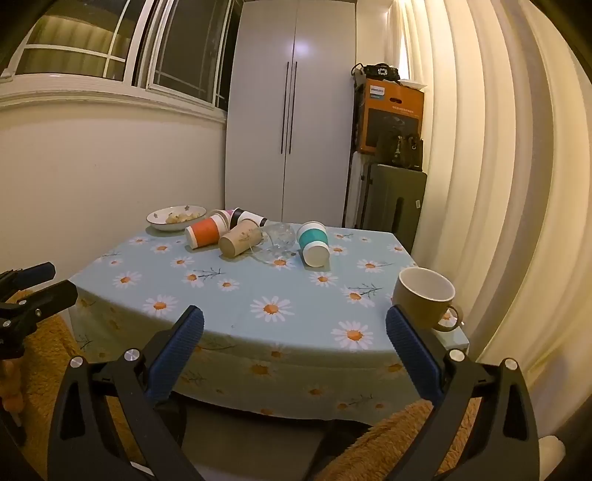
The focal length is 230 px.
| the teal-sleeved cup located at (x=311, y=236) width, estimated | 6cm |
| the brown paper cup located at (x=245, y=236) length estimate | 10cm |
| deeper object, the brown mug located at (x=424, y=286) vs the brown paper cup located at (x=245, y=236) | the brown paper cup |
| the brown paper cup located at (x=245, y=236) aperture needed | 6cm |
| the teal-sleeved cup located at (x=311, y=236) distance from viewpoint | 49cm |
